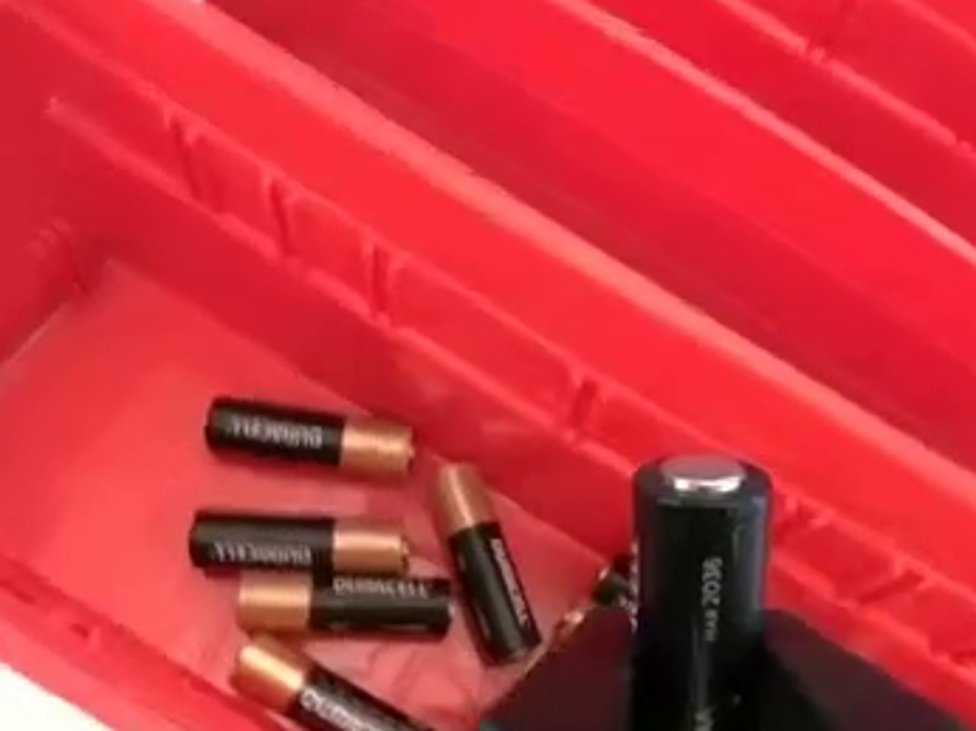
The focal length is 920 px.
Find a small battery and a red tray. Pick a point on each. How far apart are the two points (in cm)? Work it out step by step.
Small battery: pixel (252, 427), depth: about 22.3 cm
Red tray: pixel (46, 215), depth: about 21.5 cm
Difference in the image plane: about 6.8 cm
Depth difference = 22.3 - 21.5 = 0.8 cm
Straight-line distance = sqrt(difference in the image plane^2 + depth difference^2) = sqrt(6.8^2 + 0.8^2) = 6.8 cm
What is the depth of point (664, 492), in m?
0.09
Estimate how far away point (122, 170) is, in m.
0.20
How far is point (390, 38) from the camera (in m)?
0.20
